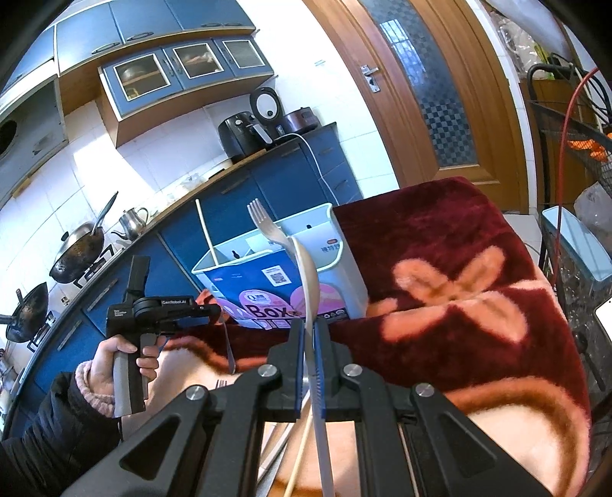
Query: Less than 200 cm between the lens and the surface at <419, 85>?
1: No 2: Yes
Result: 2: Yes
Query: Say how much deeper the surface at <250, 288> sits than the surface at <305, 273>.
1: 10.1 cm 2: 18.5 cm
Result: 1: 10.1 cm
Query: Between the surface at <142, 216> and the surface at <266, 231>, which is further from where the shot was taken?
1: the surface at <142, 216> 2: the surface at <266, 231>
Result: 1: the surface at <142, 216>
Query: The surface at <396, 227> or the surface at <477, 113>, farther from camera?
1: the surface at <477, 113> 2: the surface at <396, 227>
Result: 1: the surface at <477, 113>
Query: Please give distance of the surface at <142, 216> from the surface at <419, 85>.
1: 81.7 cm 2: 160.6 cm
Result: 2: 160.6 cm
Query: How distant is the surface at <396, 227> from the surface at <477, 113>?
1: 314.2 cm 2: 114.7 cm 3: 189.8 cm
Result: 2: 114.7 cm
